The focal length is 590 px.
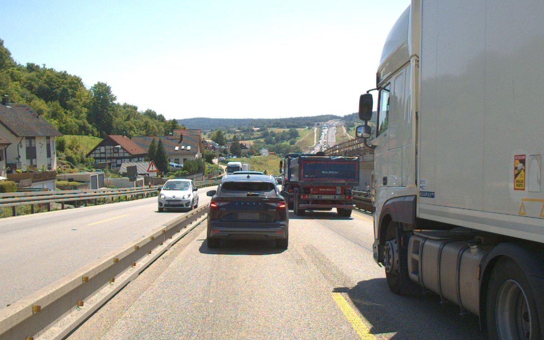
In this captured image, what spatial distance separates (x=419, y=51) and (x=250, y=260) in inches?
219

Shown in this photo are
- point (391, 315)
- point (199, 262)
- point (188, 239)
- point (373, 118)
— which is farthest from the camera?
point (188, 239)

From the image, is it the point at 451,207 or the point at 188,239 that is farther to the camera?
the point at 188,239

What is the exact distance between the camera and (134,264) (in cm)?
907

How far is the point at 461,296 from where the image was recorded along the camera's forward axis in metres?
5.83

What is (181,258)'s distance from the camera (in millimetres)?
11385

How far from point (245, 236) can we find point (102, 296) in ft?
17.8

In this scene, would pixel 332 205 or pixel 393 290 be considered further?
pixel 332 205

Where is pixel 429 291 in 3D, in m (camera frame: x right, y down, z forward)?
(1.91, 1.40, 7.24)

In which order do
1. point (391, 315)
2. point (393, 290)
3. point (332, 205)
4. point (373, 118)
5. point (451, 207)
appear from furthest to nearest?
point (332, 205), point (373, 118), point (393, 290), point (391, 315), point (451, 207)

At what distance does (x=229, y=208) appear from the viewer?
40.4ft

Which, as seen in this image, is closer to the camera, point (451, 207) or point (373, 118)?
point (451, 207)

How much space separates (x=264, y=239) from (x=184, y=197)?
16120 mm

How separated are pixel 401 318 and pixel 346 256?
5542mm

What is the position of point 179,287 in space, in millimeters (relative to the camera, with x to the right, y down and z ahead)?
(-1302, 1583, 8293)

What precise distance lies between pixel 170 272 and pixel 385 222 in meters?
3.58

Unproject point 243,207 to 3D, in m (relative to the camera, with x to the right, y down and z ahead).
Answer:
(-0.60, 0.75, 12.26)

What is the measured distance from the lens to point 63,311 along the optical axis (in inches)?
226

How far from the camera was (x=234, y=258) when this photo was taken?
1148 centimetres

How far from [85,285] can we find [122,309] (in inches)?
26.2

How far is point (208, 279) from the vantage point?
902 cm

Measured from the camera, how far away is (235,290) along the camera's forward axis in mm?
8185

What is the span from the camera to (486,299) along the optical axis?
5.21m
